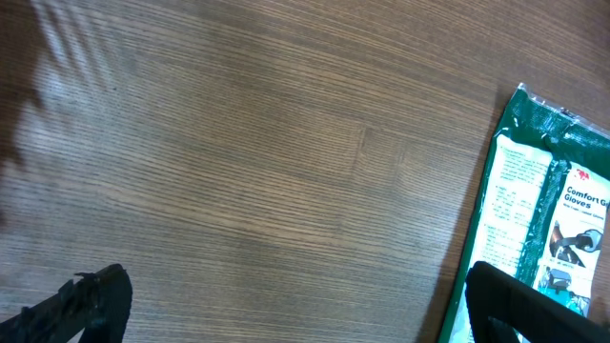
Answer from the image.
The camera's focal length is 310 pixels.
[request] In the photo, does the long green glove package at x=538, y=215 appear to the left of the hand?
A: Yes B: No
[reply] B
[request] Along the approach axis, how far is the long green glove package at x=538, y=215 ahead of the jaws?
A: 9.2 cm B: 14.9 cm
[reply] B
